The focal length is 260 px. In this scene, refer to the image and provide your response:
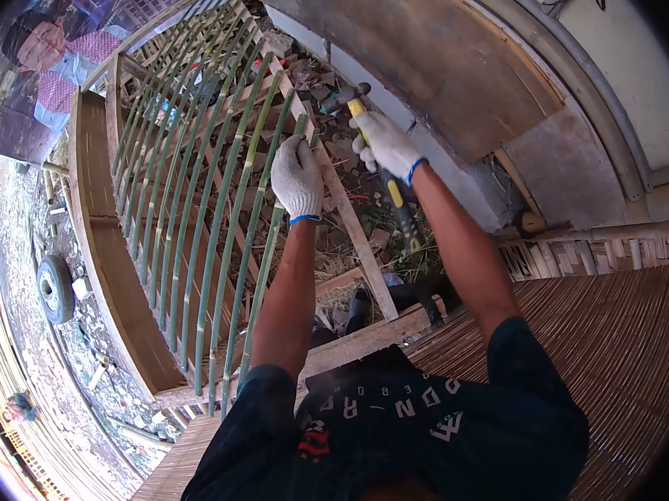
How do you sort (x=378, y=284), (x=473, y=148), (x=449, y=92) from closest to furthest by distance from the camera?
(x=378, y=284) < (x=449, y=92) < (x=473, y=148)

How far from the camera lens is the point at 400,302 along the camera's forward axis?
568 mm

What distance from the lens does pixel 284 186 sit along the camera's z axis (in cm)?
41.0

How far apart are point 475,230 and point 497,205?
870 mm

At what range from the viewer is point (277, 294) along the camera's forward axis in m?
0.354

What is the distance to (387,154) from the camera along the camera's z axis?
366 millimetres

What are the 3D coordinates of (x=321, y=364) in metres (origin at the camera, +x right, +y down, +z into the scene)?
(-0.025, 0.235, 0.491)

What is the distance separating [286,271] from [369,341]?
23.7 centimetres

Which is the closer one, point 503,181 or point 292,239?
point 292,239

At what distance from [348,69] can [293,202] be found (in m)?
1.059

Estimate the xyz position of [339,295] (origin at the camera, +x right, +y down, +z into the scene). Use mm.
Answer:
(24, 223, 1262)

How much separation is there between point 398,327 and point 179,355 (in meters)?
0.507

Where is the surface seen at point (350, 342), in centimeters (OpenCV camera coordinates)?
(3.2, 18.4, 49.0)

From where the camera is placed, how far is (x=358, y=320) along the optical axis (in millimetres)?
1291

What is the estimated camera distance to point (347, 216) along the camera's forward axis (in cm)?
47.4

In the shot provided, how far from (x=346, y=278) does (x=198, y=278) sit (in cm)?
78.1

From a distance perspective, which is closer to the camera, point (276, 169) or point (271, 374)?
point (271, 374)

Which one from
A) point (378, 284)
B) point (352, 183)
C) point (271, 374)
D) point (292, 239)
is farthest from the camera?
point (352, 183)

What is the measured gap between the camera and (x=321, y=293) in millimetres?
1260

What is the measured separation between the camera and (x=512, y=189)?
3.219 ft

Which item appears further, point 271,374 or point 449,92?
point 449,92

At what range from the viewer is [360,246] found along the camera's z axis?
47.4 cm

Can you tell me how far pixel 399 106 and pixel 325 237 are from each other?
0.718 metres
